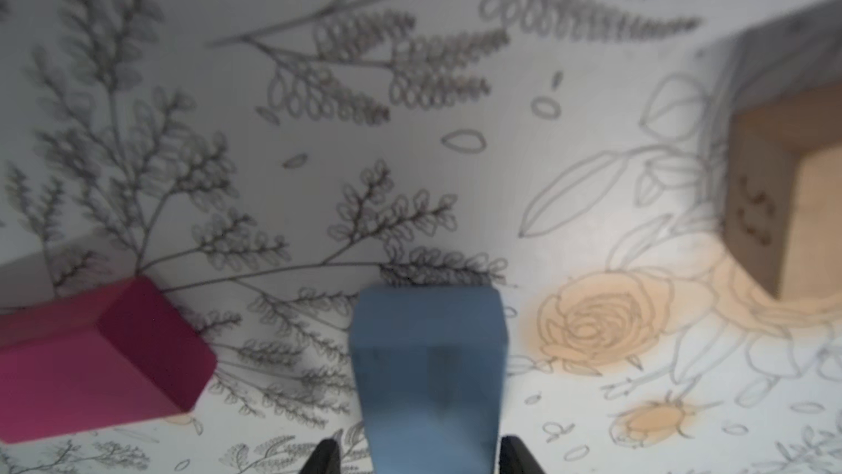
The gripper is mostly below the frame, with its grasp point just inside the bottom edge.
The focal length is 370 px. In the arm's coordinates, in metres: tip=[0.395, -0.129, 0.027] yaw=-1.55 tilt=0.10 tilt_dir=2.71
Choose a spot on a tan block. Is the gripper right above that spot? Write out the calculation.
Tan block: pixel (833, 219)
Where the gripper would land: (414, 453)
Gap right in the picture: about 0.055 m
Gap up in the picture: about 0.070 m
Picture right, in the arm's axes = (cos(yaw), sin(yaw)) = (cos(-1.55), sin(-1.55)) = (0.021, -1.000)
Picture up, in the arm's axes = (-sin(yaw), cos(yaw)) = (1.000, 0.021)
Move = gap right * picture right + gap up * picture up = 0.055 * (0.021, -1.000) + 0.070 * (1.000, 0.021) = (0.071, -0.054) m
Target = tip + move = (0.395, -0.129) + (0.071, -0.054) = (0.466, -0.183) m
Distance to move = sqrt(0.071^2 + (-0.054)^2) = 0.089 m
Lined up (within 0.02 m)? 0.089 >= 0.02, so no
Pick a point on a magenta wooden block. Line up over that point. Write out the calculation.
Magenta wooden block: pixel (95, 360)
Where the gripper would land: (414, 453)
Gap right in the picture: about -0.064 m
Gap up in the picture: about 0.035 m
Picture right, in the arm's axes = (cos(yaw), sin(yaw)) = (cos(-1.55), sin(-1.55)) = (0.021, -1.000)
Picture up, in the arm's axes = (-sin(yaw), cos(yaw)) = (1.000, 0.021)
Move = gap right * picture right + gap up * picture up = -0.064 * (0.021, -1.000) + 0.035 * (1.000, 0.021) = (0.034, 0.065) m
Target = tip + move = (0.395, -0.129) + (0.034, 0.065) = (0.429, -0.064) m
Distance to move = sqrt(0.034^2 + 0.065^2) = 0.073 m
Already lined up (within 0.02 m)? 0.073 >= 0.02, so no
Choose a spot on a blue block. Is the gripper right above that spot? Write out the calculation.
Blue block: pixel (429, 337)
Where the gripper would land: (414, 453)
Gap right in the picture: about 0.003 m
Gap up in the picture: about 0.044 m
Picture right, in the arm's axes = (cos(yaw), sin(yaw)) = (cos(-1.55), sin(-1.55)) = (0.021, -1.000)
Picture up, in the arm's axes = (-sin(yaw), cos(yaw)) = (1.000, 0.021)
Move = gap right * picture right + gap up * picture up = 0.003 * (0.021, -1.000) + 0.044 * (1.000, 0.021) = (0.044, -0.002) m
Target = tip + move = (0.395, -0.129) + (0.044, -0.002) = (0.439, -0.131) m
Distance to move = sqrt(0.044^2 + (-0.002)^2) = 0.044 m
Lined up (within 0.02 m)? 0.044 >= 0.02, so no
